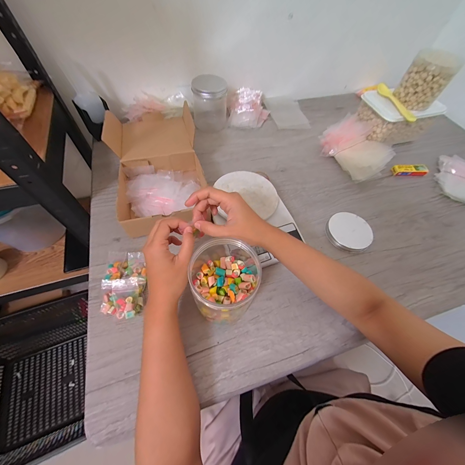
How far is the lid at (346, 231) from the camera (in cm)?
44.0
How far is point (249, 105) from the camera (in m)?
0.593
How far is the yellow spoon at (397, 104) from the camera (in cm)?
52.8
